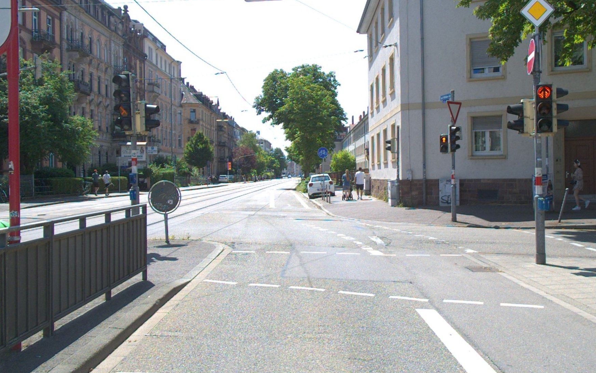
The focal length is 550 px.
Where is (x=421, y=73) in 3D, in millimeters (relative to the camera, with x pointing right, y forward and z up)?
(5150, 22848, 4489)

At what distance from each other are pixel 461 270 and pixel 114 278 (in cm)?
557

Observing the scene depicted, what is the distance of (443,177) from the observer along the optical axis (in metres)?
22.7

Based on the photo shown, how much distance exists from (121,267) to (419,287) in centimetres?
409

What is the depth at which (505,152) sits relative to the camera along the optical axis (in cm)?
2169

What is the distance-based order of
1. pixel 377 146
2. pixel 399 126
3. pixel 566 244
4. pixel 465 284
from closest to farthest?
1. pixel 465 284
2. pixel 566 244
3. pixel 399 126
4. pixel 377 146

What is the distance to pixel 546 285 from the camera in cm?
795

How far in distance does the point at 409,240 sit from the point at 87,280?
8941 millimetres

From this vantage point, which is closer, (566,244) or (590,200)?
(566,244)

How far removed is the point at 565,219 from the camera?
54.1 ft

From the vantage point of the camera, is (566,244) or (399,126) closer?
(566,244)

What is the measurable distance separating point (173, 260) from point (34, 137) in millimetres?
29406

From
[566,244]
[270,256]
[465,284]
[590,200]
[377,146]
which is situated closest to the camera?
[465,284]

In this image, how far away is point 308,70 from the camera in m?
62.8

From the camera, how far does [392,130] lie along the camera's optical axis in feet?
84.7

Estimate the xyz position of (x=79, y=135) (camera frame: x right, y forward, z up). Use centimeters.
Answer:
(-1474, 3759, 330)

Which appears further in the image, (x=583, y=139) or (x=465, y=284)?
(x=583, y=139)

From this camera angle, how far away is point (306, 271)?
8.97m

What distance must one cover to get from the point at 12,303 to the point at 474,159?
66.6 feet

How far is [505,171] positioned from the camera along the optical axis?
21716 millimetres

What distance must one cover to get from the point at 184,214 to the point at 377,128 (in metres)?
13.3

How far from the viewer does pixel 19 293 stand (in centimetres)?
433

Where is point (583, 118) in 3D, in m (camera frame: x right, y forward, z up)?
(10.95, 20.92, 2.48)
